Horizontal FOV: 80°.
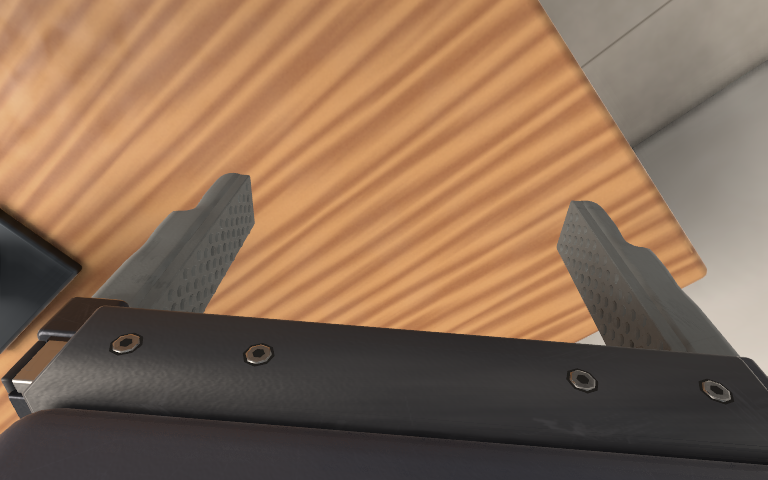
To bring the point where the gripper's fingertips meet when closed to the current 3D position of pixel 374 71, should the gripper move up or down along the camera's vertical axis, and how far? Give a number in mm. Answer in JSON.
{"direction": "up", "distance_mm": 101}

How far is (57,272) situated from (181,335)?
0.394m

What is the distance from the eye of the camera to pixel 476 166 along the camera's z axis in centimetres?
33.1

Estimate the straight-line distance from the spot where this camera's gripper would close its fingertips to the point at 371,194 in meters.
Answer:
0.185

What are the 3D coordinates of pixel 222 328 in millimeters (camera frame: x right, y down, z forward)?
(-27, 15, 75)

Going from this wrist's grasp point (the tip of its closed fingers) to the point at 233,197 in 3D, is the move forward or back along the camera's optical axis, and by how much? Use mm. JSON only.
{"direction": "back", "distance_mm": 20}

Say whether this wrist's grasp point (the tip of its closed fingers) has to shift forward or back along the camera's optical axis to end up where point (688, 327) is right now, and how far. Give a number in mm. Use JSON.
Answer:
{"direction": "back", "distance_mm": 61}

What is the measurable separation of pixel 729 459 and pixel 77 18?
37.4 cm

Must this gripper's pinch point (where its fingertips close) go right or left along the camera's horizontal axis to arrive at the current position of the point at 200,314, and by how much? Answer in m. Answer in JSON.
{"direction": "left", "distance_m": 0.040}

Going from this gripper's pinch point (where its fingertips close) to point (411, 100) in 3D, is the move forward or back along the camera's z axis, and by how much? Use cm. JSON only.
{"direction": "forward", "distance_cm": 14.5}

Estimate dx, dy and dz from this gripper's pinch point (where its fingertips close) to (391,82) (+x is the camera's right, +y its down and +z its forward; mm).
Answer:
(-3, -95, 139)

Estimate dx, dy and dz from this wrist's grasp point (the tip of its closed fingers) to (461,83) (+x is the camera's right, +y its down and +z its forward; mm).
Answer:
(43, -93, 138)

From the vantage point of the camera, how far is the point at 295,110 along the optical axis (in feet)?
1.034

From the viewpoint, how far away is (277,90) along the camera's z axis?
30.9 cm

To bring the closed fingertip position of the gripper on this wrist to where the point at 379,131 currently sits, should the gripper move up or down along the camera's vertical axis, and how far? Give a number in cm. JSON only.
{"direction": "up", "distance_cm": 6.6}

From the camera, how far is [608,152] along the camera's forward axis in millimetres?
321

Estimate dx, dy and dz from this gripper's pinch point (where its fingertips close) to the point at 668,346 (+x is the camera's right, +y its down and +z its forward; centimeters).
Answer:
(5.3, 3.3, -6.5)

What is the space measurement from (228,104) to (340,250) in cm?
13.8

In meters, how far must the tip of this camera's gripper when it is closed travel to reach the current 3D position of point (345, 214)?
0.197

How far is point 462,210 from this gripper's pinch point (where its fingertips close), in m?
0.194
